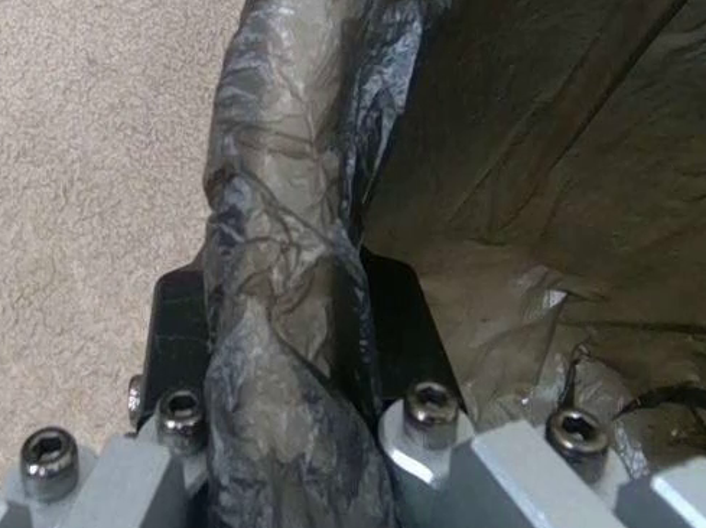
Query: Tell me the distance between the camera and pixel [127, 202]. (Unit: m)
Result: About 0.362 meters.
Query: Please determine how far apart pixel [172, 245] and pixel [127, 202] are. (Unit: m)
Result: About 0.031 meters.
Query: Compute the depth of pixel [172, 245] in camera coordinates. (Unit: m)
Result: About 0.361 meters.
